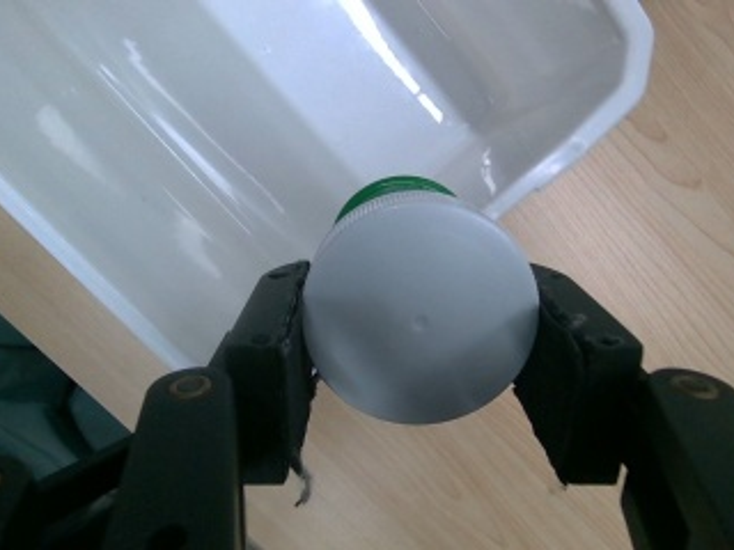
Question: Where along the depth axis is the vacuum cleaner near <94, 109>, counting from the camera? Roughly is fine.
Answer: I can't see the vacuum cleaner here.

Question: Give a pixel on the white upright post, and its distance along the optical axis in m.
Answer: I can't see the white upright post here.

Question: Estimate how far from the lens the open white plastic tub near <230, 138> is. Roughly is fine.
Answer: 0.27 m

